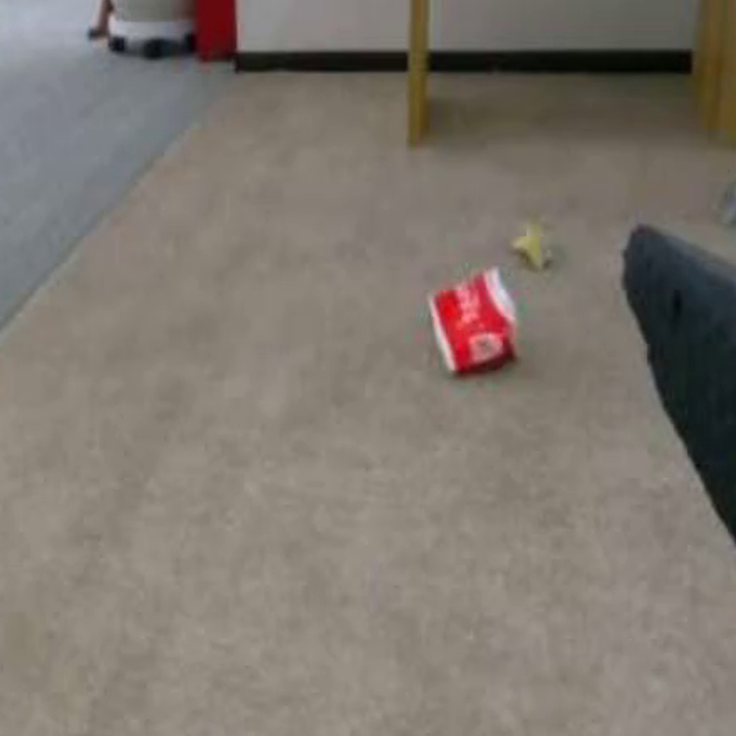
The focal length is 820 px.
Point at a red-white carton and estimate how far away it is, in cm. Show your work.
Position in the image: (475, 322)
Opposite edges: (435, 334), (516, 311)
Size in pixels = √((516 − 435)² + (334 − 311)²) = 84 px
Actual size ≈ 10.3 cm
Depth = focal length × actual size / size in pixels = 820 × 10.3 / 84 = 100.5 cm
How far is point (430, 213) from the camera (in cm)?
145.9
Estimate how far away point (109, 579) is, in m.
0.768
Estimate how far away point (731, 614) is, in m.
0.685
